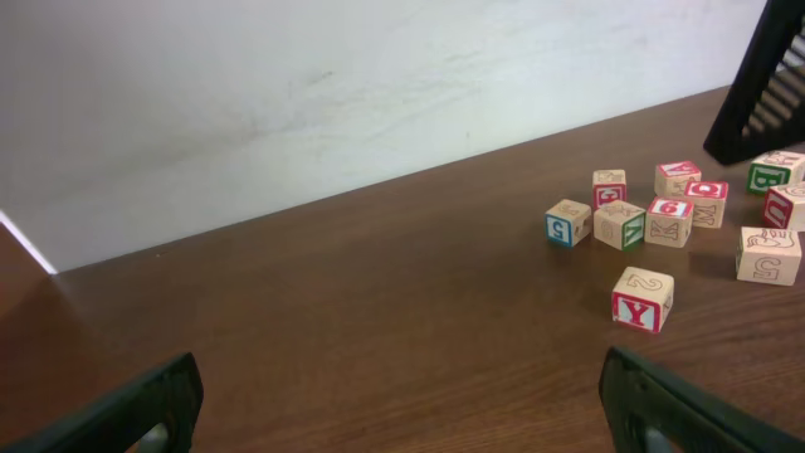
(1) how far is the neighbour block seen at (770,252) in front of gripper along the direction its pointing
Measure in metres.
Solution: Approximately 0.174 m.
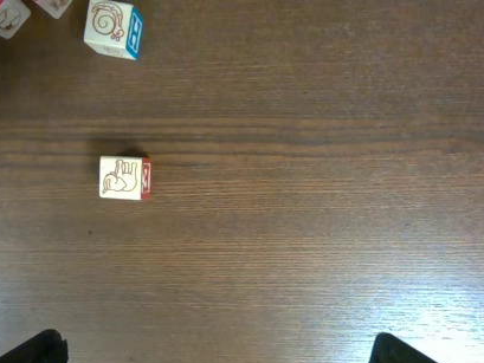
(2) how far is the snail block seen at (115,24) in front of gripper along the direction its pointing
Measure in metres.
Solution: Approximately 0.220 m.
